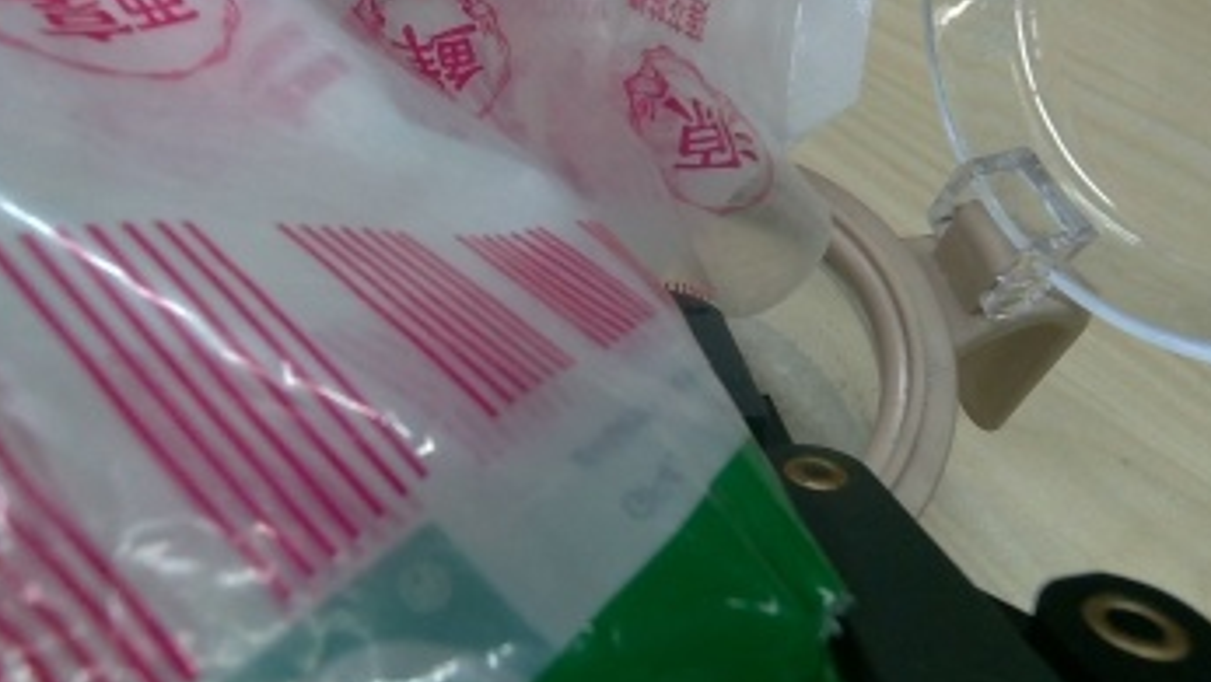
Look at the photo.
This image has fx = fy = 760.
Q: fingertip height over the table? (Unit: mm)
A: 94 mm.
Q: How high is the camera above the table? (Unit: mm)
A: 195 mm.
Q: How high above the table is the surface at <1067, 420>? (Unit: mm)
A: 0 mm.
